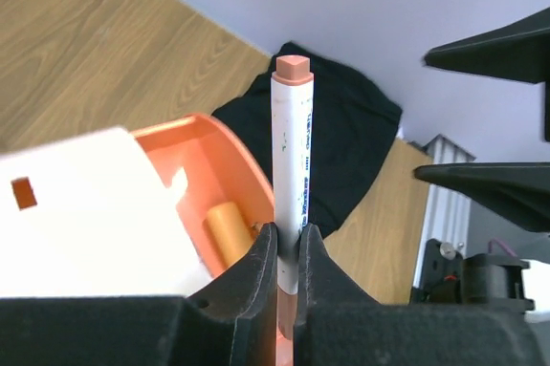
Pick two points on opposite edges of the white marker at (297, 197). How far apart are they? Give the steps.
Actual size ≈ 1.2 cm
Opposite edges: (275, 197), (309, 197)
Apparent size = 309 - 275 = 34 px
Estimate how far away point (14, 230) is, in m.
0.158
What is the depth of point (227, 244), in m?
0.247
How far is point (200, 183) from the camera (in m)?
0.273
